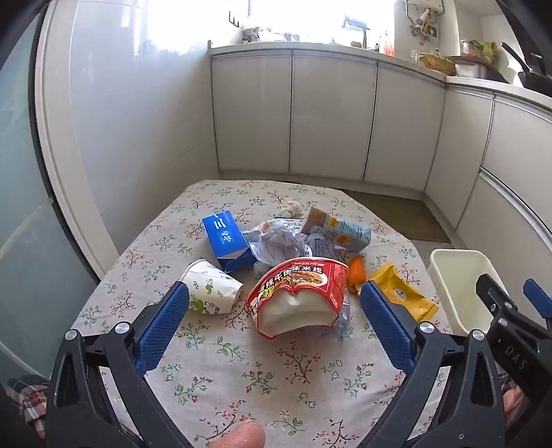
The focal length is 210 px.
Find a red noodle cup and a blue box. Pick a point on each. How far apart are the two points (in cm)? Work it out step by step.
Red noodle cup: pixel (302, 291), depth ≈ 20.6 cm
Blue box: pixel (230, 247), depth ≈ 32.9 cm
Difference across the image ≈ 10.2 cm
Depth difference = 32.9 − 20.6 = 12.3 cm
Straight-line distance = √(difference across the image² + depth difference²) = √(10.2² + 12.3²) = 16.0 cm
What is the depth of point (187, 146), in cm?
79.0
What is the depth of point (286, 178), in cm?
112.8
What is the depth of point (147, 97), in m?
0.487
